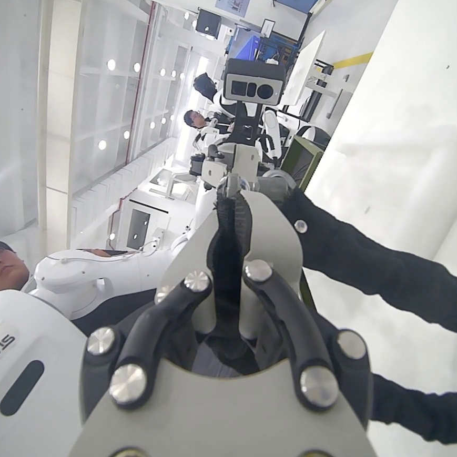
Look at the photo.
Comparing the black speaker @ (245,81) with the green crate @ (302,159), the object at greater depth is the green crate.
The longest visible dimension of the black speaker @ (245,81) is 6.4 centimetres.
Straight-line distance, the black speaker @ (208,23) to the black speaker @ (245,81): 572.6 centimetres.
